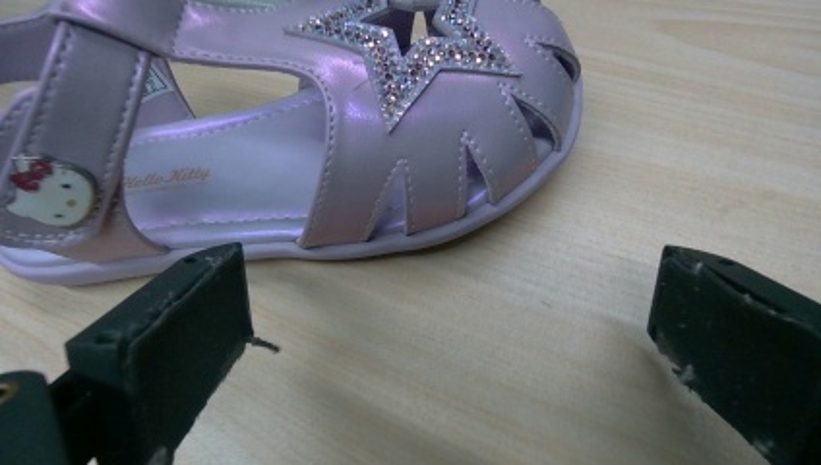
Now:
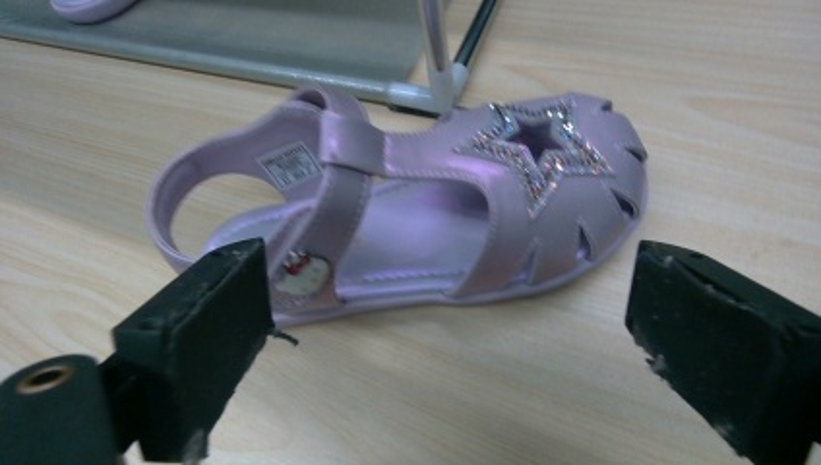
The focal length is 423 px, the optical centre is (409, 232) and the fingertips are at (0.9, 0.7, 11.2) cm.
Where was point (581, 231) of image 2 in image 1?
[469, 155]
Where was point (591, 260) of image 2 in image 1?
[493, 204]
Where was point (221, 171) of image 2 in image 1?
[19, 77]
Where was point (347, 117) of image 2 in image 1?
out of view
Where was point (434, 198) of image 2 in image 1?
[307, 126]
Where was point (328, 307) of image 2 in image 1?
[140, 254]
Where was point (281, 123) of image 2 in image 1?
out of view
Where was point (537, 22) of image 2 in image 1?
out of view
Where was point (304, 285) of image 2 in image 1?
[57, 210]
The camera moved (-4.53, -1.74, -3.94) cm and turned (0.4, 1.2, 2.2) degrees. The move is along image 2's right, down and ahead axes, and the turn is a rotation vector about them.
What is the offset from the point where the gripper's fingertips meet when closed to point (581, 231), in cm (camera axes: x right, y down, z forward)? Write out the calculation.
Match in image 1: (469, 155)
Lens distortion: small
Without the rotation = (469, 155) rotated by (-0.4, -1.2, -2.2) degrees = (457, 156)
Disparity in x = 457 - 581 = -124 px
Pixels from centre = 457 - 409 = 48 px
Depth = (focal length × move right - pixels from centre × move ahead) / disparity = (423 × (-4.53) - 48 × (-3.94)) / (-124) = (-1916.19 - (-189.12)) / (-124) = -1727.07 / (-124) = 13.9 cm
Right of the camera = (x - centre x) × depth / focal length = (581 - 409) × 13.9 / 423 = 5.7 cm
Down from the camera = (y - centre y) × depth / focal length = (231 - 232) × 13.9 / 423 = 0.0 cm
Offset = (right, down, depth) - fingertips = (5.7, 0.0, 13.9) - (0.9, 0.7, 11.2) = (4.8, -0.7, 2.7) cm
Would the fingertips close on that exact spot? no
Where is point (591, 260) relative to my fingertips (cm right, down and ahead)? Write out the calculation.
Match in image 1: (493, 204)
Lens distortion: small
Without the rotation = (493, 204) rotated by (-0.4, -1.2, -2.2) degrees = (483, 204)
Disparity in x = 483 - 591 = -108 px
Pixels from centre = 483 - 409 = 74 px
Depth = (focal length × move right - pixels from centre × move ahead) / disparity = (423 × (-4.53) - 74 × (-3.94)) / (-108) = (-1916.19 - (-291.56)) / (-108) = -1624.63 / (-108) = 15.0 cm
Right of the camera = (x - centre x) × depth / focal length = (591 - 409) × 15.0 / 423 = 6.5 cm
Down from the camera = (y - centre y) × depth / focal length = (260 - 232) × 15.0 / 423 = 1.0 cm
Offset = (right, down, depth) - fingertips = (6.5, 1.0, 15.0) - (0.9, 0.7, 11.2) = (5.6, 0.3, 3.8) cm
Would the fingertips close on that exact spot? no
